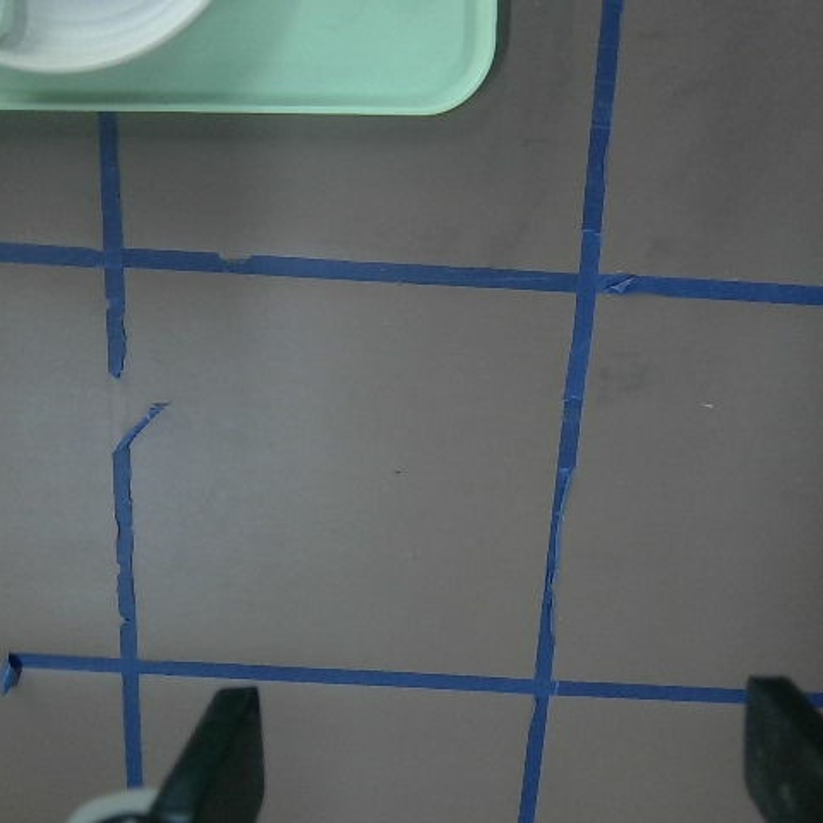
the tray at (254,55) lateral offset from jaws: Left 10.2 centimetres
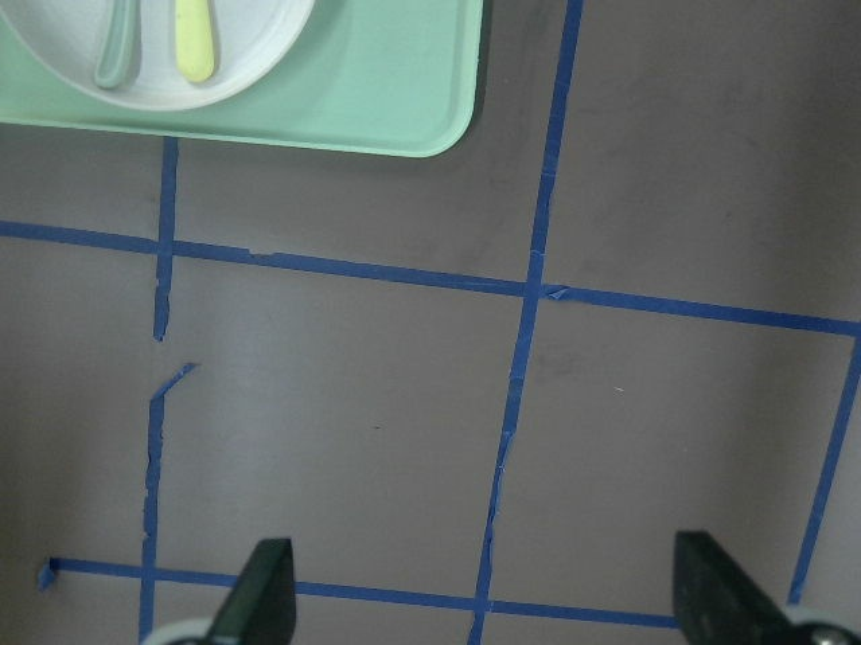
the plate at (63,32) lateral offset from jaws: Left 23.4 centimetres
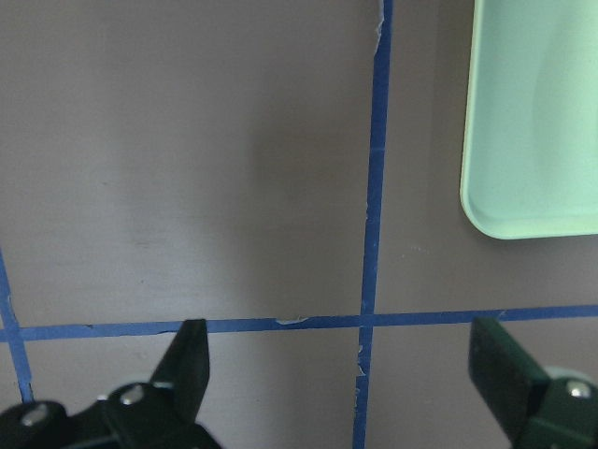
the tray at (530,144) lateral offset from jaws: Right 12.9 centimetres
